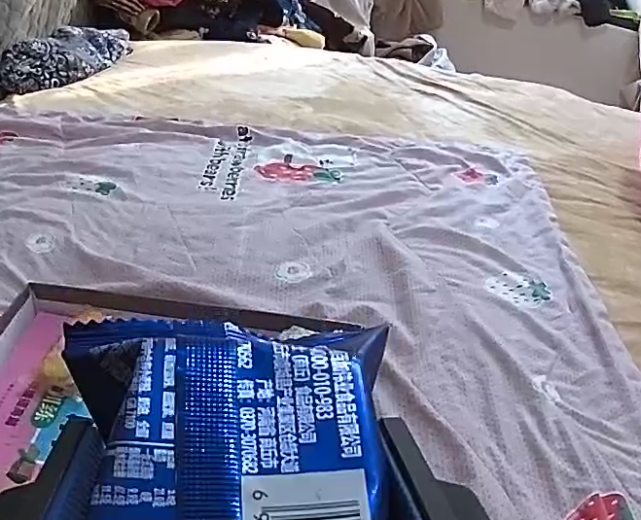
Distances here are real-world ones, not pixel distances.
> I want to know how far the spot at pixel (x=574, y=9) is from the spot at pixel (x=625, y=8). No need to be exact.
roughly 40 cm
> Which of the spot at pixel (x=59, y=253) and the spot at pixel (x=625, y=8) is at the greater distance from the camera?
the spot at pixel (x=625, y=8)
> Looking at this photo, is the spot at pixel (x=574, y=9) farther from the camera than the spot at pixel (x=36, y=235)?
yes
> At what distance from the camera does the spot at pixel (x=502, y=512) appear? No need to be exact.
roughly 37 cm
